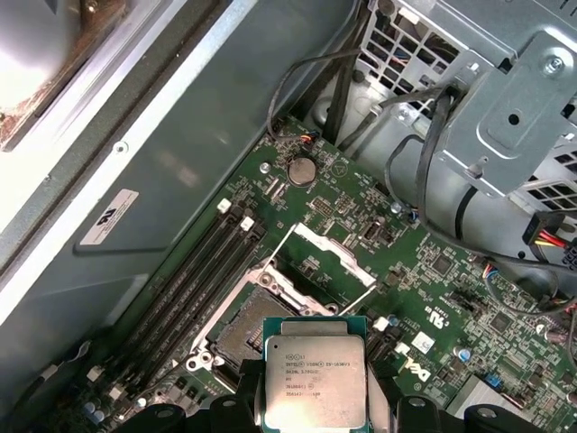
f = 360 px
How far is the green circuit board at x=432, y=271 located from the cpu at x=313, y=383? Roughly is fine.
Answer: 151 millimeters
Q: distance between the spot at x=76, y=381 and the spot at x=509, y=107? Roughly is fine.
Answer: 333 millimeters
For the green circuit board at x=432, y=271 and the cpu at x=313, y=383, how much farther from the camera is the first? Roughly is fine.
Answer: 114 millimeters
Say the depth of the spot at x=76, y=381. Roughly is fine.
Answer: 261 millimeters
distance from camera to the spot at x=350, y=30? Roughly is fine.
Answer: 260 millimeters
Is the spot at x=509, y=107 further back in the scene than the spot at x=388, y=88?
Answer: No
